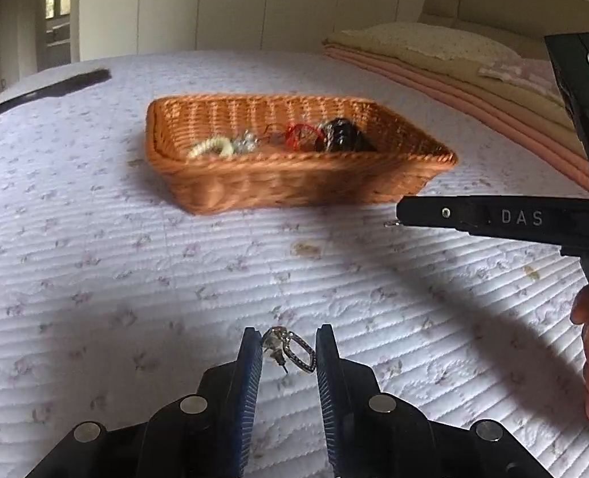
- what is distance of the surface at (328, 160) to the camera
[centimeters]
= 25.9
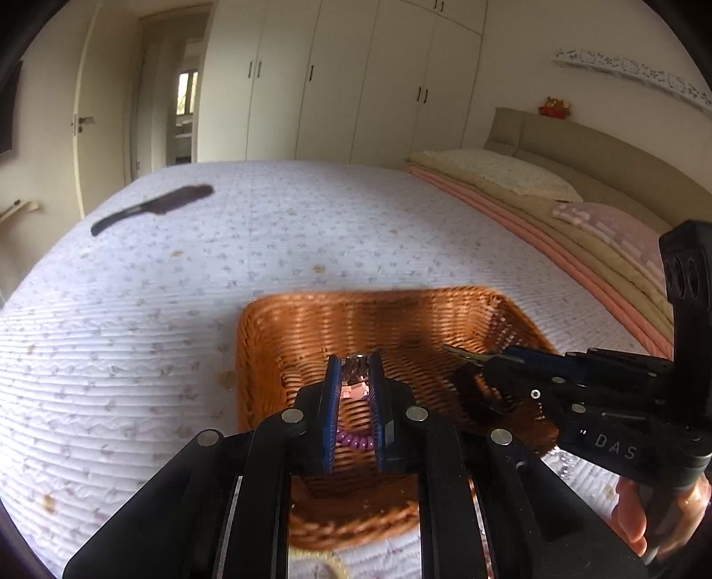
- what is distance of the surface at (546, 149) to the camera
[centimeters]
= 109.8
